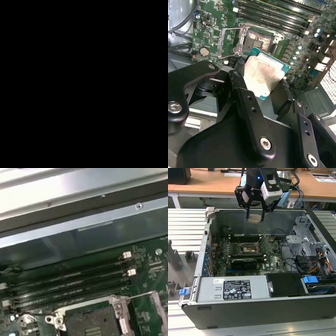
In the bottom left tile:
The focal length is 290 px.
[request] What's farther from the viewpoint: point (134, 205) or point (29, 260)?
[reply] point (29, 260)
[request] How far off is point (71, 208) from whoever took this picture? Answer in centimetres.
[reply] 19.8 centimetres
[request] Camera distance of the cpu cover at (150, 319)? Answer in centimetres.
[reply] 32.5 centimetres
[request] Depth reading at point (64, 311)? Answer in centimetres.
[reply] 33.1 centimetres
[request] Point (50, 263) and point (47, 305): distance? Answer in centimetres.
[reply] 5.0 centimetres
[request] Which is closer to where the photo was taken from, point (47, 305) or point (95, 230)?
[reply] point (95, 230)
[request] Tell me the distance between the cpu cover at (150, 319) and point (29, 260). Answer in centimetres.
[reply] 15.5 centimetres
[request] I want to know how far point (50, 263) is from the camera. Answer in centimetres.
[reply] 34.3 centimetres
